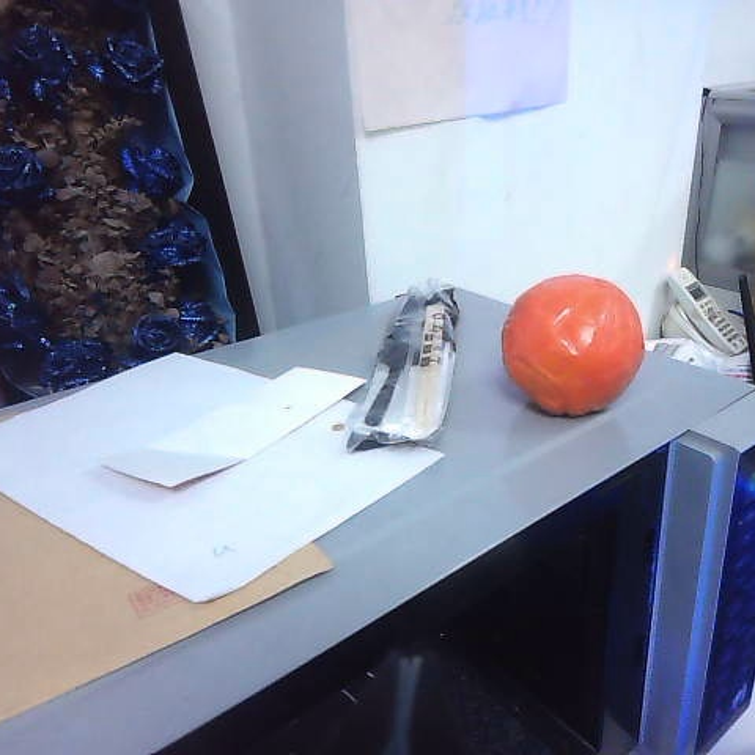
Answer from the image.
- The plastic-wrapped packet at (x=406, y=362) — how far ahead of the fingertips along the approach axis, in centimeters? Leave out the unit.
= 31.5
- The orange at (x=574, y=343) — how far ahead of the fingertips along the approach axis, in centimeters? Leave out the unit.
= 25.2
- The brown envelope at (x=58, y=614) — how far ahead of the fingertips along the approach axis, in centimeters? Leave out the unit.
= 11.7
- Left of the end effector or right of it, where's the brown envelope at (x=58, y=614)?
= left
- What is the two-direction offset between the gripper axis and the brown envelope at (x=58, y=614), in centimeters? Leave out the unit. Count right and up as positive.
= -14.1, -11.8
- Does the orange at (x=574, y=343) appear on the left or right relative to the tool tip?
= right
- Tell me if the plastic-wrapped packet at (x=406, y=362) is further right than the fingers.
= no
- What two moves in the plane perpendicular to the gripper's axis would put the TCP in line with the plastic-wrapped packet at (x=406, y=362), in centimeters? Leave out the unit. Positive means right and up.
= -3.7, -12.0
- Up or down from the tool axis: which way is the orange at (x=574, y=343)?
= down
